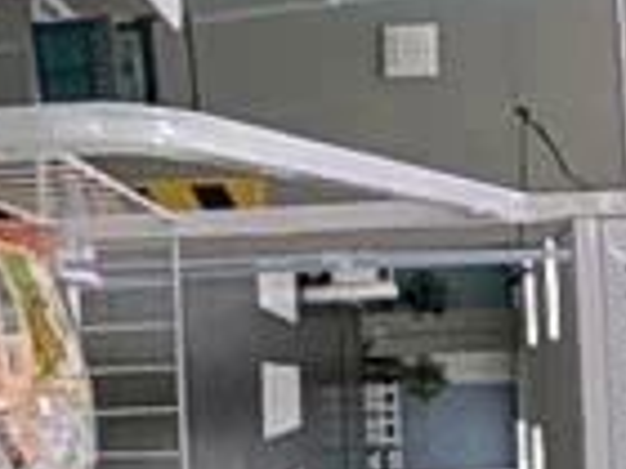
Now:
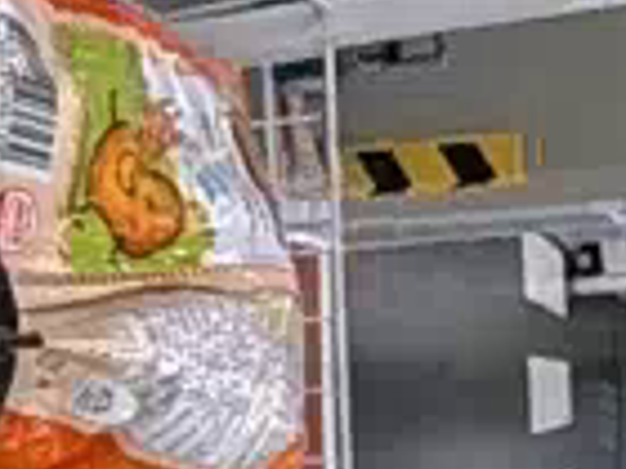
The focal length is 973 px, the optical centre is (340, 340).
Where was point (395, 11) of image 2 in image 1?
[217, 223]
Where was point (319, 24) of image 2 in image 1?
[168, 226]
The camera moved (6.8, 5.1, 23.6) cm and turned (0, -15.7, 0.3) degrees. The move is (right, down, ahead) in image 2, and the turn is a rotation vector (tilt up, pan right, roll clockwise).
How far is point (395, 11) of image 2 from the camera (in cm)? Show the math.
Match in image 1: (217, 223)
Lens distortion: small
Without the rotation = (217, 223) rotated by (0, 15.7, -0.3) degrees = (485, 223)
Shift in y = 223 − 11 = 212 px
Pixels from centre = 223 − 340 = -117 px
Depth = (focal length × move down − pixels from centre × move ahead) / shift = (973 × 5.1 − (-117) × 23.6) / 212 = (4962.3 − (-2761.2)) / 212 = 7723.5 / 212 = 36.4 cm
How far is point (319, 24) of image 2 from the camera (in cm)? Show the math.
Match in image 1: (168, 226)
Lens distortion: small
Without the rotation = (168, 226) rotated by (0, 15.7, -0.3) degrees = (436, 227)
Shift in y = 227 − 24 = 203 px
Pixels from centre = 227 − 340 = -113 px
Depth = (focal length × move down − pixels from centre × move ahead) / shift = (973 × 5.1 − (-113) × 23.6) / 203 = (4962.3 − (-2666.8)) / 203 = 7629.1 / 203 = 37.6 cm
